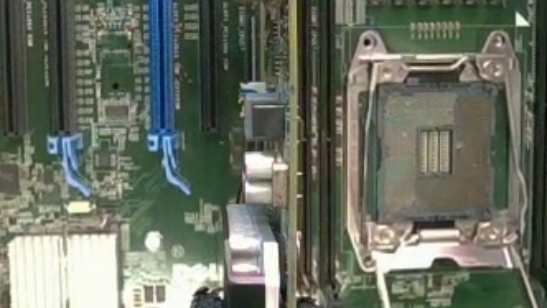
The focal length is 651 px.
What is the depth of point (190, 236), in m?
0.28
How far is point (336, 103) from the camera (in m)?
0.27
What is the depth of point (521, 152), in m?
0.28
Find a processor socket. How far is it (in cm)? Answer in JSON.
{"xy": [435, 149], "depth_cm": 27.7}
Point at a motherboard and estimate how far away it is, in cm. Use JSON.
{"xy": [112, 130], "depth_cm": 27.2}
